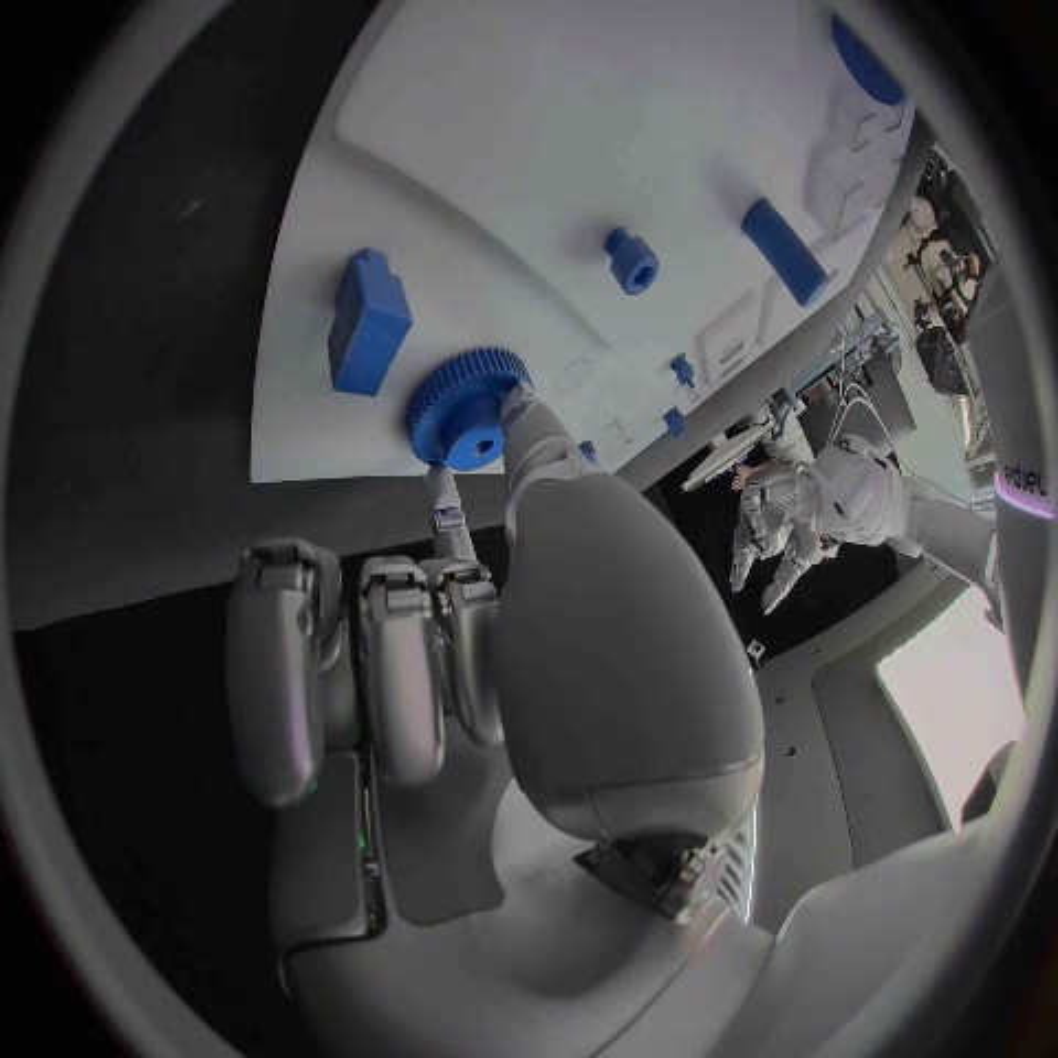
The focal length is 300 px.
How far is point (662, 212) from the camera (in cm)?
6.8
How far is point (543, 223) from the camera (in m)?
0.062
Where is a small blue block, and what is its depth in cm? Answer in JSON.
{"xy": [373, 318], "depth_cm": 5.2}
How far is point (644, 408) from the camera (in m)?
0.246
